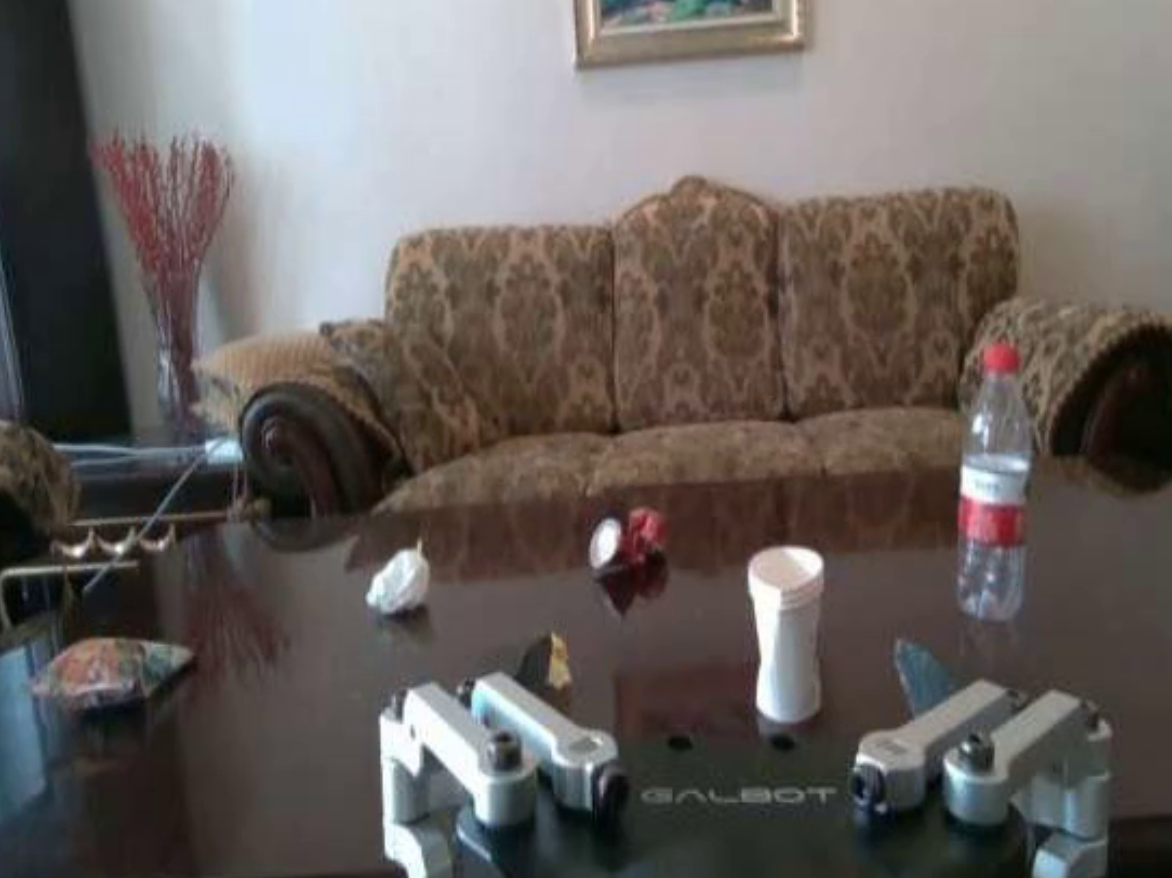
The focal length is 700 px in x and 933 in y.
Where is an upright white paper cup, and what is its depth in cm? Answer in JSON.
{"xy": [786, 634], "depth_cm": 54.5}
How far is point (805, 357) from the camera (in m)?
2.171
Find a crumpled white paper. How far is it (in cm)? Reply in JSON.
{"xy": [396, 582], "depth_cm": 81.1}
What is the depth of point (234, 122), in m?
2.495
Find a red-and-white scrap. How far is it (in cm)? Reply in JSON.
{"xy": [626, 537], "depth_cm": 89.7}
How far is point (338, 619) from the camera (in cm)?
82.5
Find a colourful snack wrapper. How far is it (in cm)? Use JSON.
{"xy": [111, 669], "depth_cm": 66.0}
